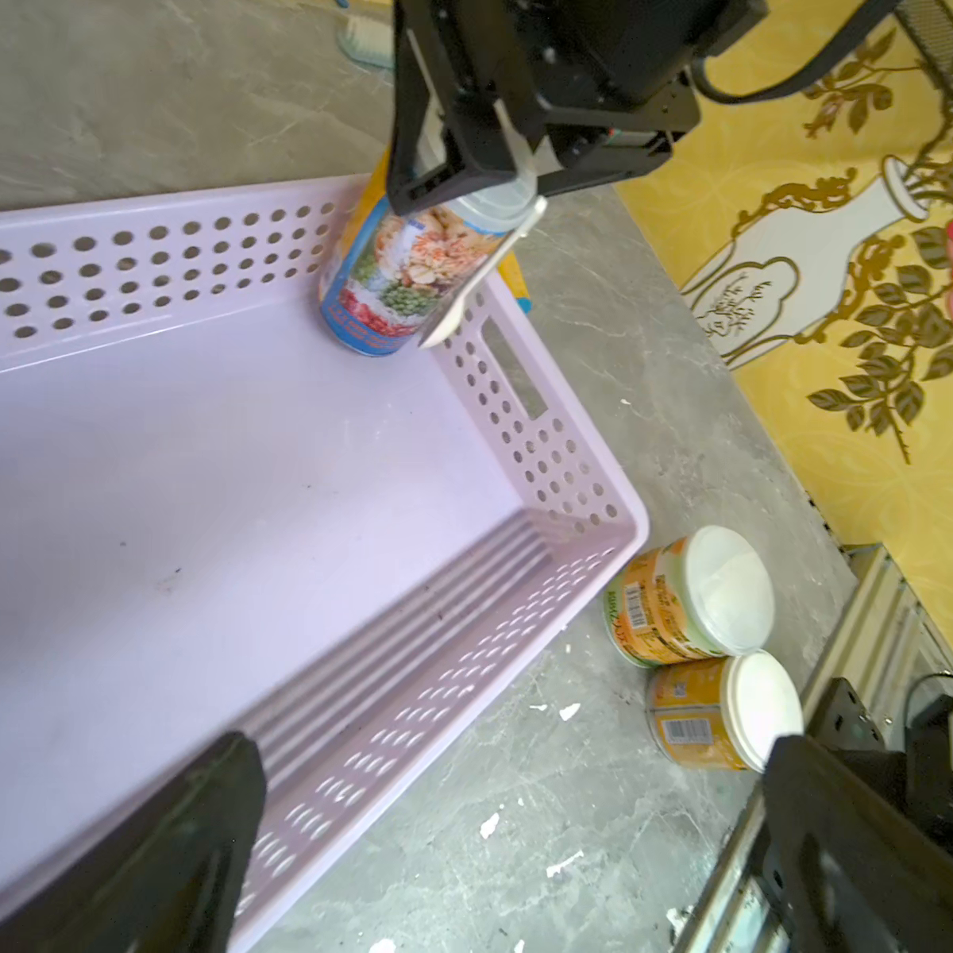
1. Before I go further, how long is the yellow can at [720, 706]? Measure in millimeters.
95
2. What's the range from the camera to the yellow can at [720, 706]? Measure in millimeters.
322
